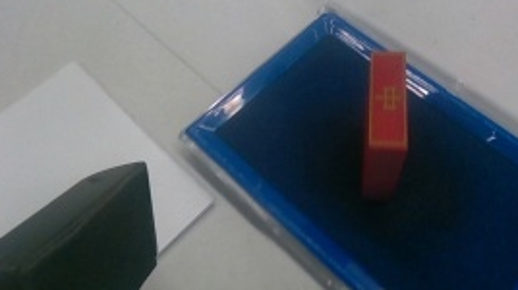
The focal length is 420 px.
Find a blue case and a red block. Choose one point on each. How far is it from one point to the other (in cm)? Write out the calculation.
Blue case: pixel (441, 260), depth ≈ 13.8 cm
Red block: pixel (383, 151), depth ≈ 11.1 cm
Gap in the image plane ≈ 4.2 cm
Depth gap = 13.8 - 11.1 = 2.7 cm
Straight-line distance = √(gap in the image plane² + depth gap²) = √(4.2² + 2.7²) = 5.0 cm
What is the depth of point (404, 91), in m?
0.116
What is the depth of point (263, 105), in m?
0.167
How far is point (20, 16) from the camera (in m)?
0.216
